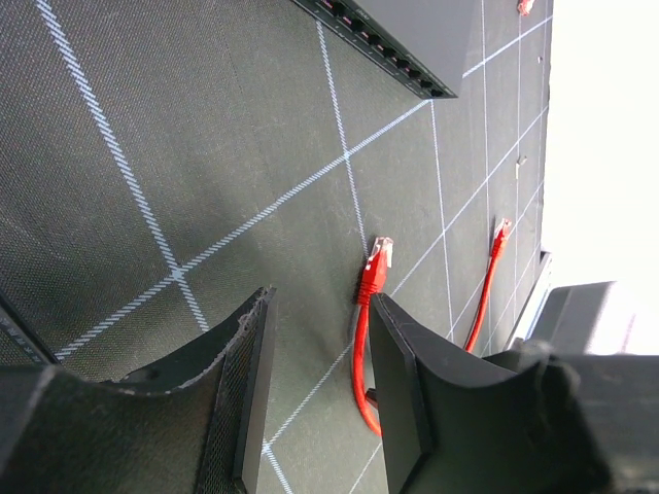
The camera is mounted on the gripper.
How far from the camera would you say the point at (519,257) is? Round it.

55 cm

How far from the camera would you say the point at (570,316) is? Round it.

13 cm

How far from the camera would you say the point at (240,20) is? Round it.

15 cm

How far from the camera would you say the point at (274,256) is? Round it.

18 cm

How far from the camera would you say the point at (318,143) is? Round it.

19 cm

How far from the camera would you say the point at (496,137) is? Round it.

40 cm

